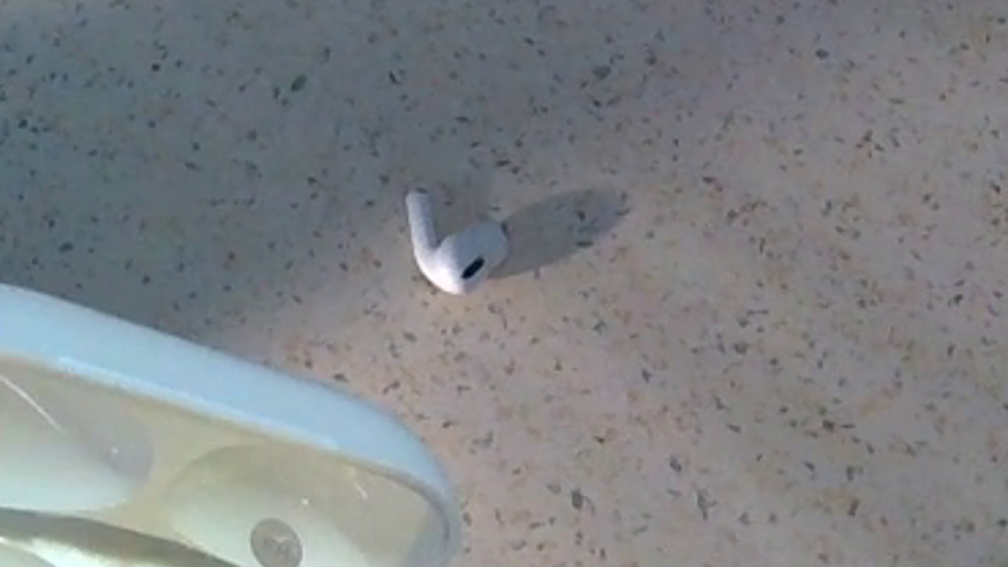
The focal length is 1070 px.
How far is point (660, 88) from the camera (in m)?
0.300
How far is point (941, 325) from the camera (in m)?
0.279
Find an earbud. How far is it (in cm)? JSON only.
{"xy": [456, 263], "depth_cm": 27.0}
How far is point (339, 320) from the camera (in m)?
0.281
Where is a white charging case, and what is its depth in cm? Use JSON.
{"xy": [80, 494], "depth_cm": 9.7}
